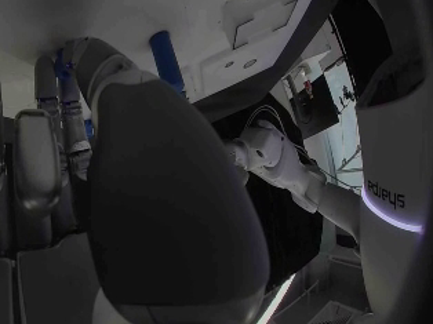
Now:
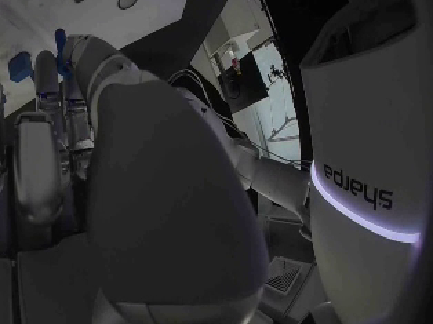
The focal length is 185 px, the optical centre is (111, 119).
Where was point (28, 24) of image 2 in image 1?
[194, 75]
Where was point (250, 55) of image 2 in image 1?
[322, 78]
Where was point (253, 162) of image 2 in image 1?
[320, 187]
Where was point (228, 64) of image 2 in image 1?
[300, 86]
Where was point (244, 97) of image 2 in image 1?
[316, 121]
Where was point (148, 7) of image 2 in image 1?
[256, 64]
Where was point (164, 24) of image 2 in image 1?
[261, 69]
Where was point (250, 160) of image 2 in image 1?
[317, 186]
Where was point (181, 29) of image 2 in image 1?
[270, 71]
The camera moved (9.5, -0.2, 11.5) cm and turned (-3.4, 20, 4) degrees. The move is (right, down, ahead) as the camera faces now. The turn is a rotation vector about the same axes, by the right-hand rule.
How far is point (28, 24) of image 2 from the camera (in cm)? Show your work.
In image 1: (194, 75)
Lens distortion: too large to triangulate
Estimated depth ≈ 14.3 cm
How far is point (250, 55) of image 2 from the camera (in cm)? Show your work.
In image 1: (322, 78)
Lens distortion: too large to triangulate
Estimated depth ≈ 132.1 cm
